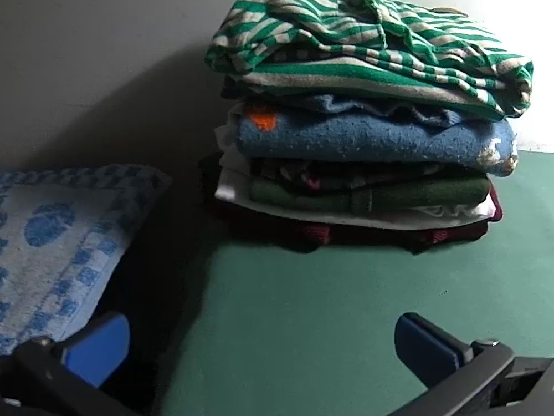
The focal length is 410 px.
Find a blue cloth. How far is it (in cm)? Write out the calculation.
Location: (281, 131)
Edges: (375, 161), (378, 117)
Size in pixels = √((378 − 375)² + (161 − 117)²) = 44 px
Physical size ≈ 3.5 cm
Depth = focal length × physical size / size in pixels = 410 × 3.5 / 44 = 32.6 cm
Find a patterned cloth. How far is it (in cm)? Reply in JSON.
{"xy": [57, 234], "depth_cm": 44.9}
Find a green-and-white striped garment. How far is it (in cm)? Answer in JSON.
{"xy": [309, 36], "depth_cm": 28.9}
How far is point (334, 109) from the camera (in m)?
0.307
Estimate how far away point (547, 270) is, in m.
0.344
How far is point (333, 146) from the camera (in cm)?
31.9
